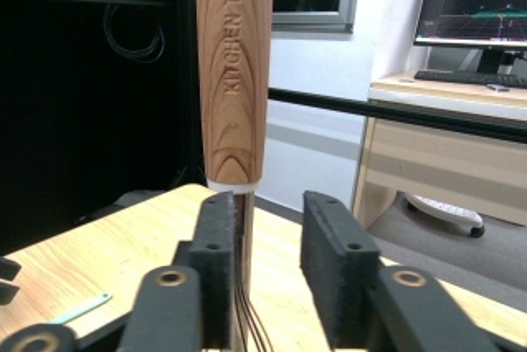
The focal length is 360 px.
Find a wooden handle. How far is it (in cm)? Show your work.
Pixel: (233, 20)
Edges: (200, 92), (266, 92)
Size in the image = 266 − 200 = 66 px
Actual size ≈ 2.1 cm
Distance = focal length × actual size / size in the image = 360 × 2.1 / 66 = 11.5 cm
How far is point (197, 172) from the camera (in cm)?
172.9
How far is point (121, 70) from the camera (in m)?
1.574
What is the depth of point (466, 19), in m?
1.458
